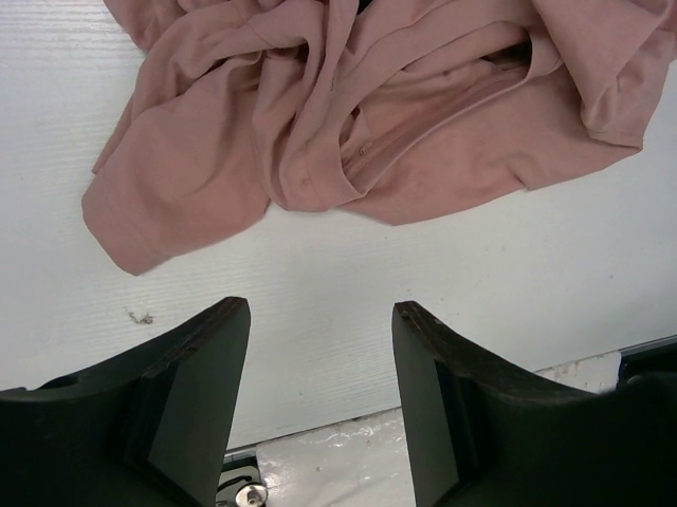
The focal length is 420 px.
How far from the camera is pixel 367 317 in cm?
35.8

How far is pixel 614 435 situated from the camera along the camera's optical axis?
0.037 m

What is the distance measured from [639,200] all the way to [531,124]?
0.172 meters

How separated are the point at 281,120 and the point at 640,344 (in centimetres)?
47.8

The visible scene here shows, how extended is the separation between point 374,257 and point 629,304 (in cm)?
30.6

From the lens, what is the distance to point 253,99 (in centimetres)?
26.8

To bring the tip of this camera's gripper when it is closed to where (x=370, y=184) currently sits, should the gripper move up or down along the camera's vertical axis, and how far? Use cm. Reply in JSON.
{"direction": "up", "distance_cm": 6.8}

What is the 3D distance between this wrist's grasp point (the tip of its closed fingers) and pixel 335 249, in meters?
0.183

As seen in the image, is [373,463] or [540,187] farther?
[373,463]

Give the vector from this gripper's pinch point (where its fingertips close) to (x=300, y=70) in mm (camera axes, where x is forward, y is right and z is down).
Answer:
(80, -13, -123)

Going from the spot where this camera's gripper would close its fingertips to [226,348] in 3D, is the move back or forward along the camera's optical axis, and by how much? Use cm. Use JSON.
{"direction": "back", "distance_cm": 2.8}

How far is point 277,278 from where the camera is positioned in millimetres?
325

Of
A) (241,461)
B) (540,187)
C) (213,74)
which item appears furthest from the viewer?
(241,461)

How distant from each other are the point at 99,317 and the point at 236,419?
0.141m

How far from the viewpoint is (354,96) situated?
261 millimetres

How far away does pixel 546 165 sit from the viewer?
0.332m

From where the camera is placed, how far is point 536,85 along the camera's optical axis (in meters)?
0.308

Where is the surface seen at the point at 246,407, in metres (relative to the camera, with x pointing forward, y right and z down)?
(0.354, -0.075, 0.127)

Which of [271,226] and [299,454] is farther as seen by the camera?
[299,454]

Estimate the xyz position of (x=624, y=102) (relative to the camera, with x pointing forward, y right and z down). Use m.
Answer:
(0.294, 0.209, -0.113)

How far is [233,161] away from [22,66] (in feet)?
0.428

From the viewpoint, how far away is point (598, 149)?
33.7cm

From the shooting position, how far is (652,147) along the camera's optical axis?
1.252 ft

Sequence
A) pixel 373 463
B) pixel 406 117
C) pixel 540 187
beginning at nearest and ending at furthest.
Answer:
pixel 406 117, pixel 540 187, pixel 373 463

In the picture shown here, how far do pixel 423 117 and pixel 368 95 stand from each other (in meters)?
0.047

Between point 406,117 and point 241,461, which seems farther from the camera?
point 241,461

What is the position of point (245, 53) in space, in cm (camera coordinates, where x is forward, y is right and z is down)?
(21.9, -4.7, -11.0)
